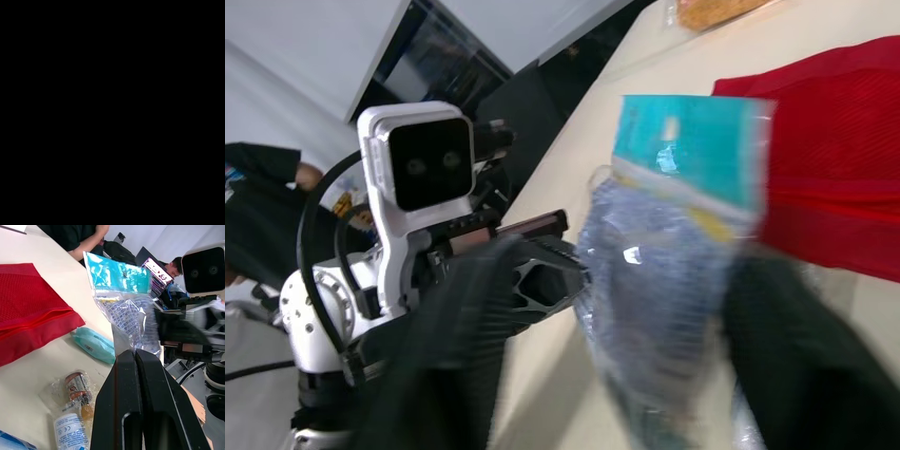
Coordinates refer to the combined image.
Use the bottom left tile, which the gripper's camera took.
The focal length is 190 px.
**Question:** Can you measure the spot at pixel (143, 363) to the teal packet at (95, 345) (inches)? Roughly is fine. Leave out the unit.
**Answer:** 10

**Question:** At what distance from the camera does the spot at pixel (143, 363) appear (inches)? Roughly is fine. Leave out the unit.
**Answer:** 3

**Question:** Along the viewing direction, how far away is the teal packet at (95, 345) (inches)? Roughly is fine. Leave out the unit.
**Answer:** 13

